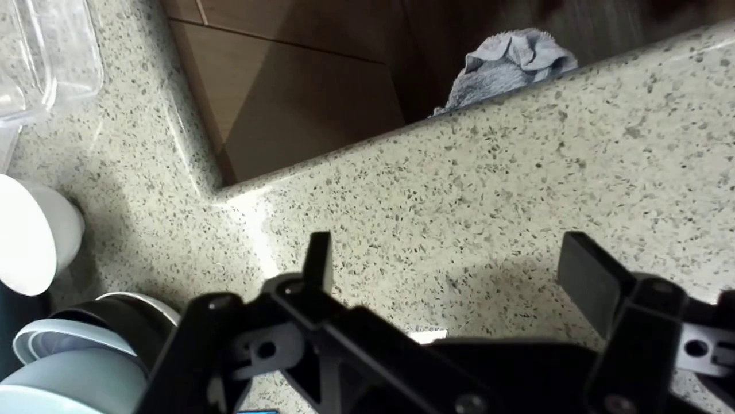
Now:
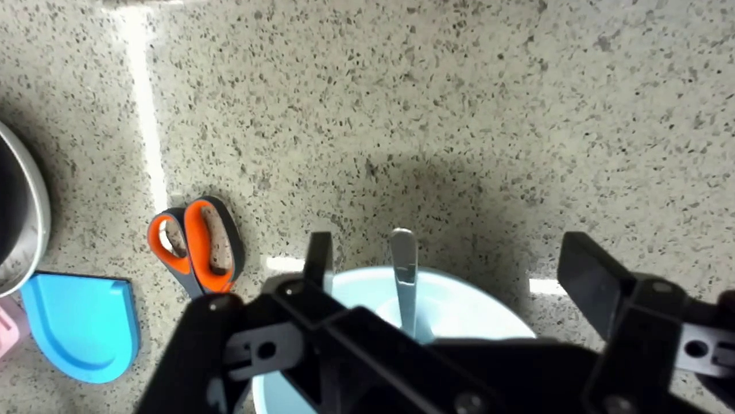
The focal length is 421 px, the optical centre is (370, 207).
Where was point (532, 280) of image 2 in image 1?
hidden
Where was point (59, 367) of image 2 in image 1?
out of view
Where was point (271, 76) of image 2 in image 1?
[349, 225]
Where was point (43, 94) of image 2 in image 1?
[188, 274]
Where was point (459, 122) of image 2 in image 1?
[518, 227]
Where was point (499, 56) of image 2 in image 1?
[537, 165]
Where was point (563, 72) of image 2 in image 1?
[602, 164]
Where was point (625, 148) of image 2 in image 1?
[691, 217]
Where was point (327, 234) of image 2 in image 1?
on the gripper
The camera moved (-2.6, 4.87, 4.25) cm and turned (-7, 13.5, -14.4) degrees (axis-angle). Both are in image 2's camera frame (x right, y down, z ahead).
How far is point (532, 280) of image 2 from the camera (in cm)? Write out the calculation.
Same point in image 1: hidden, so can't triangulate
Depth by eye ≈ 28.7 cm
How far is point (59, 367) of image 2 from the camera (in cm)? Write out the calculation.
Same point in image 1: out of view, so can't triangulate
Depth by eye ≈ 39.0 cm
